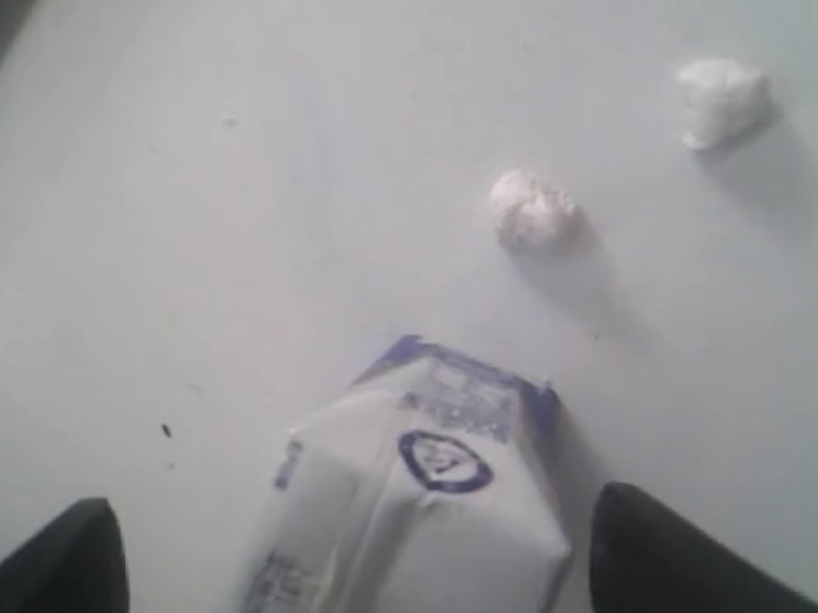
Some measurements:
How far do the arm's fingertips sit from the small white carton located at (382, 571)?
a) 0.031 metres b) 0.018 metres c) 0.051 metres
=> b)
